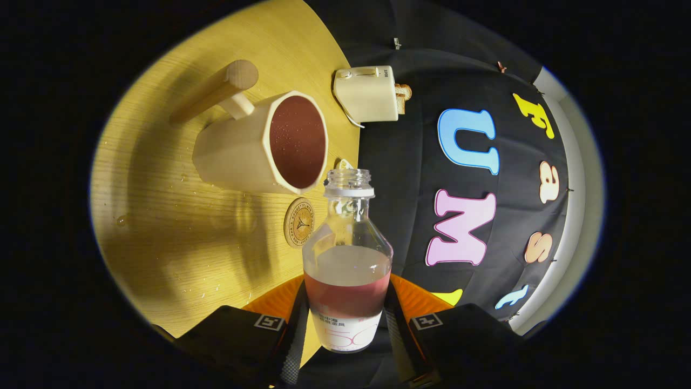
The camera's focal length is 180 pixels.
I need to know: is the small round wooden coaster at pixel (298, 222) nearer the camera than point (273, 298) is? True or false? false
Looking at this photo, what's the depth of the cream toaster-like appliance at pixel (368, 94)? about 343mm
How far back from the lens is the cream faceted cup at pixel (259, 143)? about 78mm
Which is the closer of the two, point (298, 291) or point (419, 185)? point (298, 291)
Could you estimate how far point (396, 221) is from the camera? about 663mm
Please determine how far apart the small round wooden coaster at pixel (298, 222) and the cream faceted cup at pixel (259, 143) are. about 199mm
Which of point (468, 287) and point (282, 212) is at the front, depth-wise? point (282, 212)
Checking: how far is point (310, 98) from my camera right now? about 113mm
